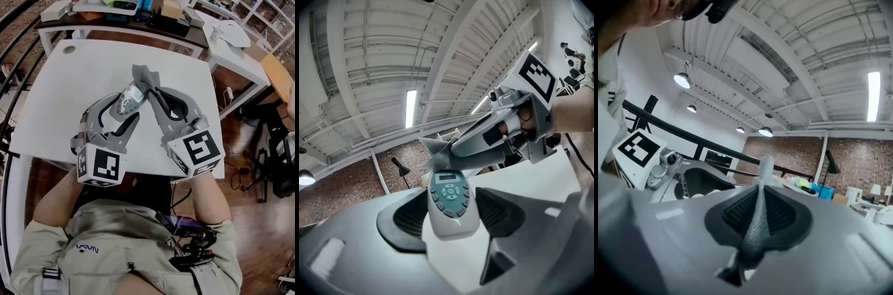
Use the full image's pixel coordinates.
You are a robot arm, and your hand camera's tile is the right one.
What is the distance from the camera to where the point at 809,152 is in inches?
96.70

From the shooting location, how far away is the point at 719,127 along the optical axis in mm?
5134

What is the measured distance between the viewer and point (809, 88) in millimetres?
1258

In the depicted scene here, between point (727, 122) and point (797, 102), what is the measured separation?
4179 millimetres

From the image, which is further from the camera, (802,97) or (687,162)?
(802,97)

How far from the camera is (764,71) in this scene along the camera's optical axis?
55.86 inches

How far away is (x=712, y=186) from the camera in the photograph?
173 millimetres

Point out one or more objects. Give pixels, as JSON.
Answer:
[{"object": "cloth", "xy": [759, 222]}]

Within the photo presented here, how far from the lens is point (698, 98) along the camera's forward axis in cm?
426.2

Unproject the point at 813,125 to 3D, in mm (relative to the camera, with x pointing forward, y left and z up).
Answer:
(2254, -2200, 709)

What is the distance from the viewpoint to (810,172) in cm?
219.7

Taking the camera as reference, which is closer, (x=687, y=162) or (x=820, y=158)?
(x=687, y=162)

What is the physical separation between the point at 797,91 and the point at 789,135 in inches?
79.87

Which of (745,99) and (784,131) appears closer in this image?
(745,99)

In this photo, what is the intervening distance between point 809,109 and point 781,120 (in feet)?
4.405

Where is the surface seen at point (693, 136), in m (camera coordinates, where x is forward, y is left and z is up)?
(0.803, 0.509, 0.098)

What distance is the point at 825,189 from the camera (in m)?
0.619

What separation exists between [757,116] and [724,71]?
2.409 metres
